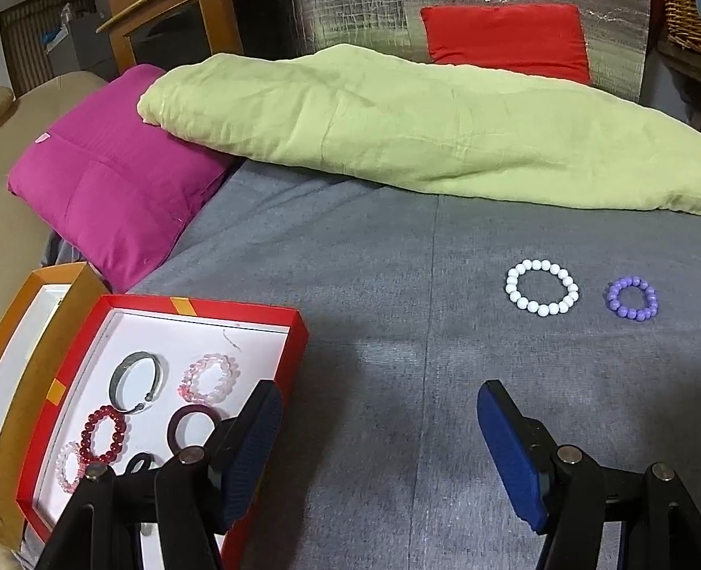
| closer to camera (the rolled lime-green blanket at pixel x=435, y=127 vs the red cushion at pixel x=509, y=42) | rolled lime-green blanket |
| closer to camera (the red box at pixel x=295, y=355 vs the magenta cushion at pixel x=111, y=178) | red box |
| closer to camera (the spot at pixel x=464, y=236 vs the spot at pixel x=598, y=403) | spot at pixel x=598, y=403 |
